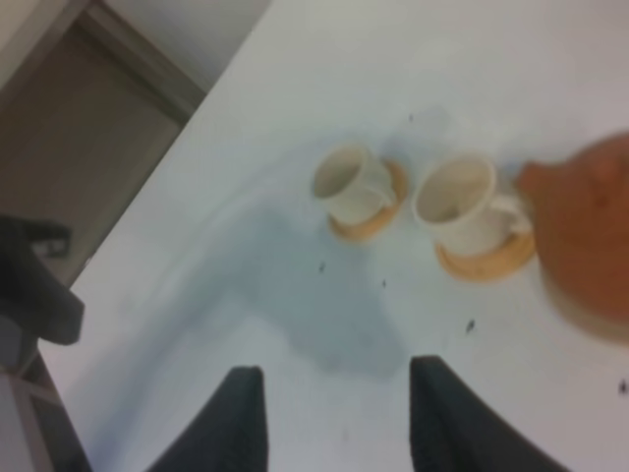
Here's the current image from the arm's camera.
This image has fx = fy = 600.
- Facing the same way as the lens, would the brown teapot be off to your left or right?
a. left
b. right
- b. right
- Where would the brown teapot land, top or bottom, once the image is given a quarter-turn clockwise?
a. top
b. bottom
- b. bottom
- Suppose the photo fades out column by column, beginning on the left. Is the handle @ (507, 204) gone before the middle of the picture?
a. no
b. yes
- a. no
